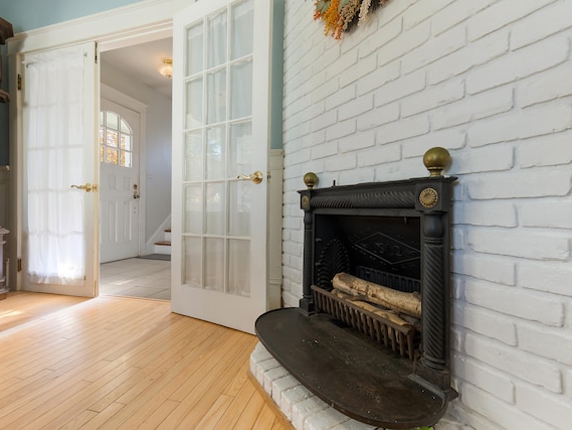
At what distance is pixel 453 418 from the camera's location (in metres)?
0.87

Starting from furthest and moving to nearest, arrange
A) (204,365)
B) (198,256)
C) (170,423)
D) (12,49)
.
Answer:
1. (12,49)
2. (198,256)
3. (204,365)
4. (170,423)

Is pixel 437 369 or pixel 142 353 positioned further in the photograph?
pixel 142 353

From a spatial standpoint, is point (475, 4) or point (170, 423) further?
point (170, 423)

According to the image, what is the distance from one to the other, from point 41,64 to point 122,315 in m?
2.31

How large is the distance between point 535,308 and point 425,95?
654 millimetres

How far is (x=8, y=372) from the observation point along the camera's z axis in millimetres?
1312

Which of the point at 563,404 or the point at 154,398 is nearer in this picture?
the point at 563,404

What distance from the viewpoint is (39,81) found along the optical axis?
2.60 meters

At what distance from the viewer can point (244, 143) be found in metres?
1.87

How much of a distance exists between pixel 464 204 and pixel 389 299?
421 millimetres

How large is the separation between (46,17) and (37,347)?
2779 mm

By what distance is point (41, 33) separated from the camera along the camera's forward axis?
2.60 meters

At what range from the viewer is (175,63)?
7.01 feet

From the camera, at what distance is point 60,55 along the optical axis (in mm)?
2555

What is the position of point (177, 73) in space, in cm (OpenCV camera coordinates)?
(-77, -100, 211)

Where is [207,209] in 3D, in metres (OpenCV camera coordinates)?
(-0.53, -0.03, 2.01)

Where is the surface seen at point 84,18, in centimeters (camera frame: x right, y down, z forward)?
(-167, -163, 247)

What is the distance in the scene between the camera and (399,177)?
106 cm

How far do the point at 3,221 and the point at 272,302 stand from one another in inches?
106

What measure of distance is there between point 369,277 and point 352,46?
0.98m

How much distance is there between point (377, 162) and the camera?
3.79ft

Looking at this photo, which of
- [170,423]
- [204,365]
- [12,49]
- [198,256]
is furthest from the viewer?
[12,49]
